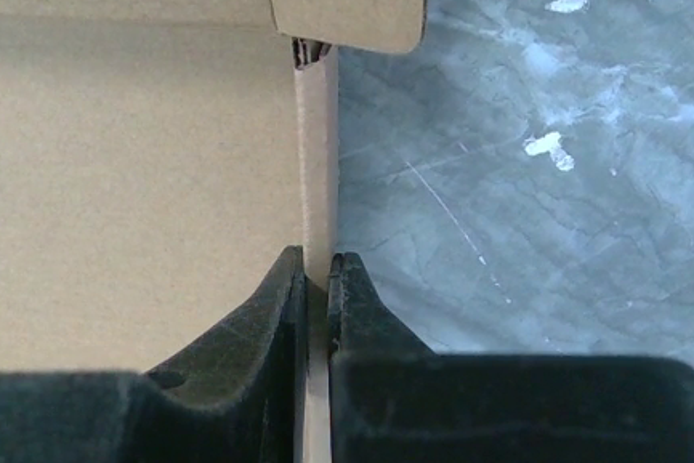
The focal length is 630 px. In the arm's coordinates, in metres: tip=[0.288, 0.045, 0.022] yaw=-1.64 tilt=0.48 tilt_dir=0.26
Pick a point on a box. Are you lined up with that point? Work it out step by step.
Box: pixel (84, 146)
Spot straight below the gripper: (348, 227)
Gap right in the picture: about -0.063 m
Gap up in the picture: about 0.023 m
Picture right, in the arm's axes = (cos(yaw), sin(yaw)) = (cos(-1.64), sin(-1.64)) = (-0.069, -0.998)
Picture up, in the arm's axes = (-sin(yaw), cos(yaw)) = (0.998, -0.069)
Move = gap right * picture right + gap up * picture up = -0.063 * (-0.069, -0.998) + 0.023 * (0.998, -0.069) = (0.027, 0.061) m
Target = tip + move = (0.288, 0.045) + (0.027, 0.061) = (0.315, 0.106) m
Distance to move = sqrt(0.027^2 + 0.061^2) = 0.067 m
Lined up (within 0.02 m)? 0.067 >= 0.02, so no
